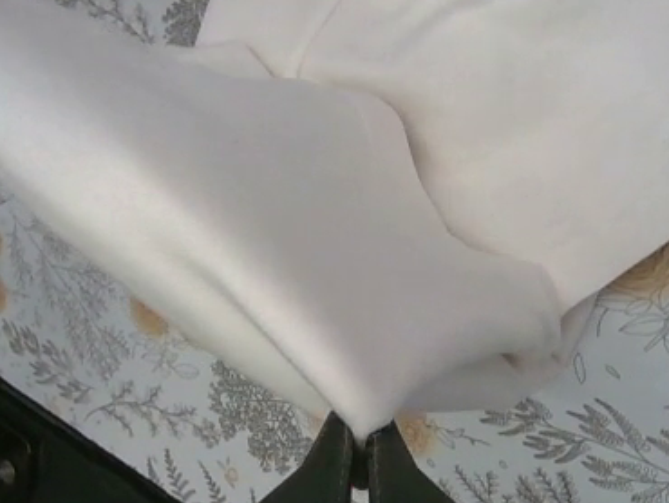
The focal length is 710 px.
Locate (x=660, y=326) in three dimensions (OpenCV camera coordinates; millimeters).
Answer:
(129, 29, 272)

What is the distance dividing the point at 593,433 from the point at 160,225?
0.683ft

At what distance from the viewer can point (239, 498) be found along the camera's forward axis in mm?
409

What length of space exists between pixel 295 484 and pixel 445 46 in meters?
0.252

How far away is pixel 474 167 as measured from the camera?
0.306 meters

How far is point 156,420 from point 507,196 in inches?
10.70

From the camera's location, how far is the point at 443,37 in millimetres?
314

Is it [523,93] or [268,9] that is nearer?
[523,93]

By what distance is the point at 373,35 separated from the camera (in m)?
0.334

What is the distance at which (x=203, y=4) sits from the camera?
40.5cm

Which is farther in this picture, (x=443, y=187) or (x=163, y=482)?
(x=163, y=482)

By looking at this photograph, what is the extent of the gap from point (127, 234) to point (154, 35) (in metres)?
0.291

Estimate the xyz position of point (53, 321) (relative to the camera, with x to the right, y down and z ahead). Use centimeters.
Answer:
(-19.7, 4.9, 50.4)

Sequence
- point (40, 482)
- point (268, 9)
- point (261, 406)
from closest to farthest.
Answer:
point (268, 9) → point (261, 406) → point (40, 482)

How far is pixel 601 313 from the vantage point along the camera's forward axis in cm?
28.5

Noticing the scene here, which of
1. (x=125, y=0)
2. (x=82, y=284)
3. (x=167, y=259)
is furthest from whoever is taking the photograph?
(x=82, y=284)

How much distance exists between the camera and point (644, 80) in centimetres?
26.9

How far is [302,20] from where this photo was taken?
1.176 feet

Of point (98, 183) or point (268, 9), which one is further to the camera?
point (268, 9)

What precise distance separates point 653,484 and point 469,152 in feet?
0.517

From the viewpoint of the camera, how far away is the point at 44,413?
1.713 feet

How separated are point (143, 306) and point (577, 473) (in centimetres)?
27.8

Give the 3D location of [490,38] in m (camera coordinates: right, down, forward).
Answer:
(0.065, -0.087, 0.302)
